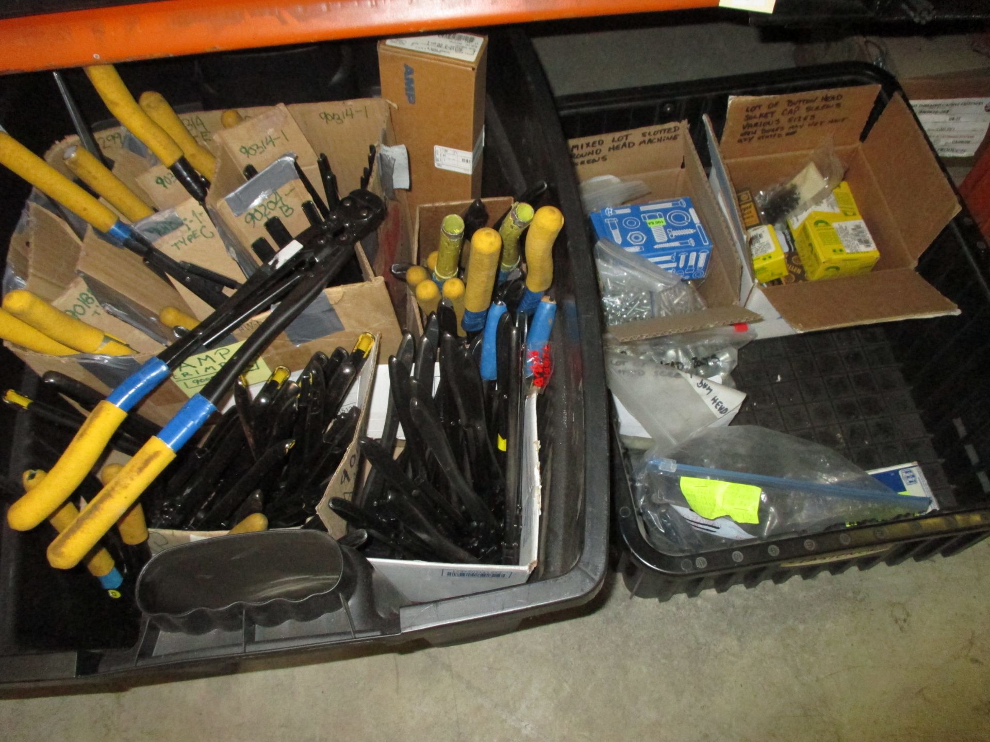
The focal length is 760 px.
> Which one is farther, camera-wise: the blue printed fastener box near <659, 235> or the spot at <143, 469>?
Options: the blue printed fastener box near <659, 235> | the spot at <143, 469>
the blue printed fastener box near <659, 235>
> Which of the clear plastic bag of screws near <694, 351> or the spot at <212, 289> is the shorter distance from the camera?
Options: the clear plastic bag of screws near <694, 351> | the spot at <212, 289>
the spot at <212, 289>
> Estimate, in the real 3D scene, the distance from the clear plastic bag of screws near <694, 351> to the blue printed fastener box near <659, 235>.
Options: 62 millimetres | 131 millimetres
131 millimetres
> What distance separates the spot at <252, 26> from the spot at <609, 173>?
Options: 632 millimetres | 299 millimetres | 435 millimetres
435 millimetres
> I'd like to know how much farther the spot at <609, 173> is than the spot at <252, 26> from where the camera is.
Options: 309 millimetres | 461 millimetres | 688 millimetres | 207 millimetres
309 millimetres
